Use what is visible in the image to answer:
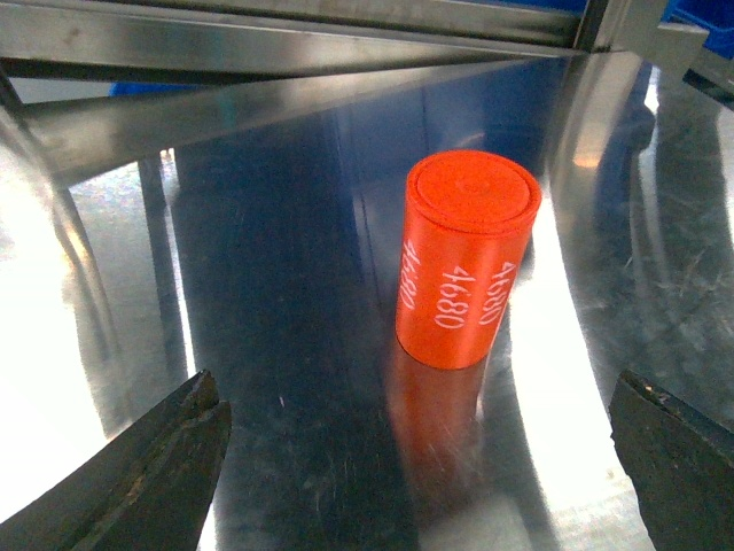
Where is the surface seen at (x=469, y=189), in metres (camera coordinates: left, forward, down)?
(-0.034, 0.165, -0.034)

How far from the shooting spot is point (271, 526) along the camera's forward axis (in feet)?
0.536

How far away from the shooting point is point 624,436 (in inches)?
3.76

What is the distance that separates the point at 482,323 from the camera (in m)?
0.185

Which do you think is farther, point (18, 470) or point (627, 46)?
point (627, 46)

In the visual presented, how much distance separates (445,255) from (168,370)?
13.7cm

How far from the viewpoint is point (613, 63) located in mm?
483

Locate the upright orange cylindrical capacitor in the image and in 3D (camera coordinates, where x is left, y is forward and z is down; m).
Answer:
[468, 256], at (-0.032, 0.160, -0.010)

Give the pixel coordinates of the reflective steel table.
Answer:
(287, 333)

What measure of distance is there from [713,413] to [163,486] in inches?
8.68

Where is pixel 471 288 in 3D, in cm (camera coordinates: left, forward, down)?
(-3.6, 17.0, 0.1)

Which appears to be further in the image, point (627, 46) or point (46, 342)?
point (627, 46)

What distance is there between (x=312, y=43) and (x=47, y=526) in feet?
1.453

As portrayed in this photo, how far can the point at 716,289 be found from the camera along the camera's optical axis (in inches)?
9.94

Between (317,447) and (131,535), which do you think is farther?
(317,447)

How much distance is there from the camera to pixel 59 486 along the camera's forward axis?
0.226 ft

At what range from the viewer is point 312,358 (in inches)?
8.43

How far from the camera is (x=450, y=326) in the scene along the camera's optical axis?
18.7 centimetres

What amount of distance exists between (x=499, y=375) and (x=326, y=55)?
0.355 meters
